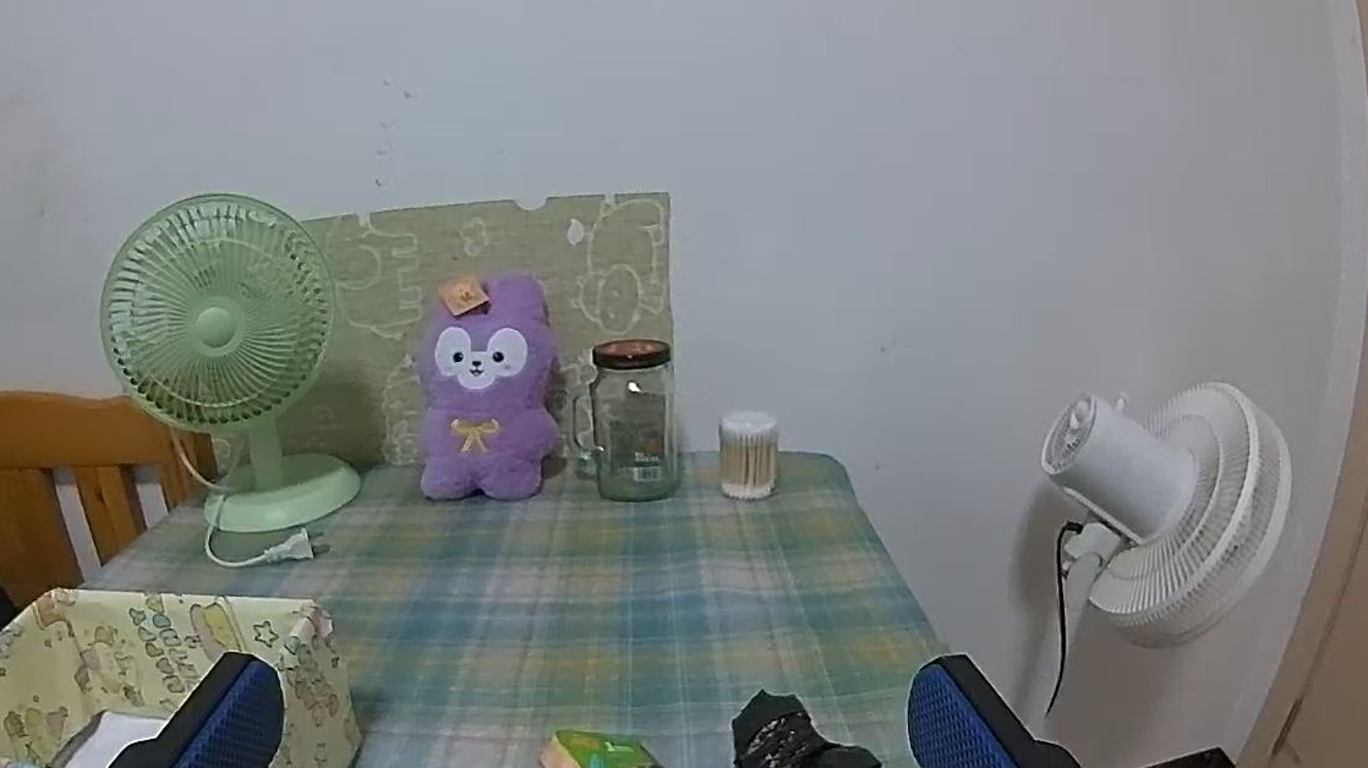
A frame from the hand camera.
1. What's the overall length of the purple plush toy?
218mm
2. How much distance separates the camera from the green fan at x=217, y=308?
577mm
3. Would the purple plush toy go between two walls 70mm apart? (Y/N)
N
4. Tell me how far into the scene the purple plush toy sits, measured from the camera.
718mm
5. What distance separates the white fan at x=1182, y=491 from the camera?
584mm
